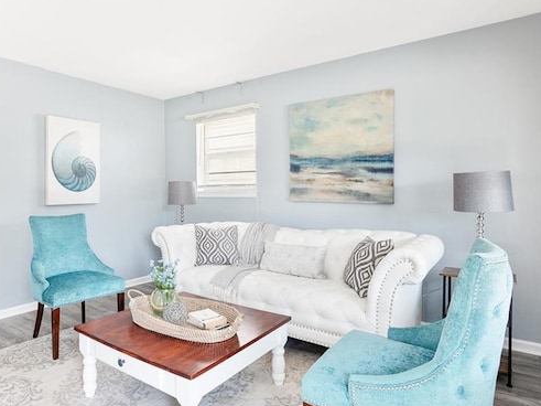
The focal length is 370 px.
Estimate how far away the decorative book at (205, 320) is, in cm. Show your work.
Endpoints: (186, 320), (227, 320)
Physical size ~ 22.7 cm
Size in pixels = 227 - 186 = 41 px
Depth = focal length * physical size / size in pixels = 370 * 22.7 / 41 = 204.9 cm
